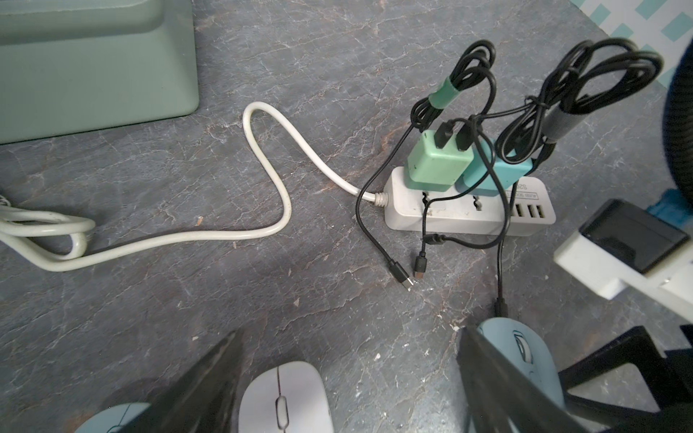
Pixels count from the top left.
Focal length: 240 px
### If the camera's axes are x forward, y right, z down, what are the coordinates of the white mouse relative to the camera, in cm?
(15.4, -4.1, 11.7)

### Determine the 3D coordinates of the white power strip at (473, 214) in the camera frame, defined as x forward, y right, z down, and express them in cm.
(21.6, 11.0, 0.4)

### Could you estimate the x, y, z coordinates of the green charger relative to the camera? I'd like them in cm, and the axes are x forward, y right, z down.
(18.0, 6.8, -3.7)

